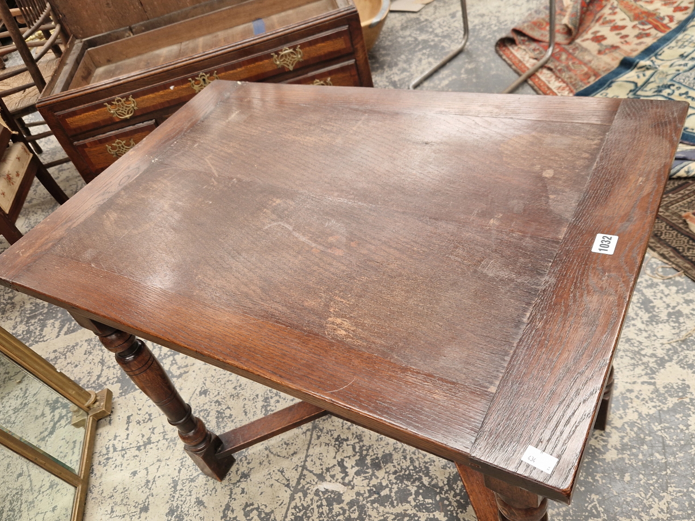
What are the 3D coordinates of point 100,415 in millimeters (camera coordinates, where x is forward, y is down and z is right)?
(1634, 495, -789)

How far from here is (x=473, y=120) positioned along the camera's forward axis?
103cm

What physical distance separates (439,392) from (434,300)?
0.15m

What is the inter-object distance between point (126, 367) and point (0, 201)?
121 cm

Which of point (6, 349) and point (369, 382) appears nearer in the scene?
point (369, 382)

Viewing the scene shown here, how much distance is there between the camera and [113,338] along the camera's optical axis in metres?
1.06

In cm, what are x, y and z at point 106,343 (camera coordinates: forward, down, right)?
(107, 17, -50)

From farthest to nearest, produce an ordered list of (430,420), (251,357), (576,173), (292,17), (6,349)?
(292,17) → (6,349) → (576,173) → (251,357) → (430,420)

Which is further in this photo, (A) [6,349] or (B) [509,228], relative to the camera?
(A) [6,349]

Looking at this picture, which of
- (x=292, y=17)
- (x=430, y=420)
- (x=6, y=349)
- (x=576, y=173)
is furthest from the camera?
(x=292, y=17)

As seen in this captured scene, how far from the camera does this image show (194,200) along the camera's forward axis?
1.04m

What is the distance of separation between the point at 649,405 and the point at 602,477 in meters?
0.25

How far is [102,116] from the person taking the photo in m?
1.99

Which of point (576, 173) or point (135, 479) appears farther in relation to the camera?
point (135, 479)

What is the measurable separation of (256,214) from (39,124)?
221 centimetres

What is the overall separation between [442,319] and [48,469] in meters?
1.20

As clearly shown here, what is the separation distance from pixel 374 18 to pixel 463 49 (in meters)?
0.51

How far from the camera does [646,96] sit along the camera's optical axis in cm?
211

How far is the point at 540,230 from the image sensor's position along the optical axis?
78 centimetres

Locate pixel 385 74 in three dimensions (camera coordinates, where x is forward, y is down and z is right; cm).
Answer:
(283, -102, 21)

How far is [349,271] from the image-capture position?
2.67ft

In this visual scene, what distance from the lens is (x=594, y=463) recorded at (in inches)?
49.3

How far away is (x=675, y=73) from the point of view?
2.18m
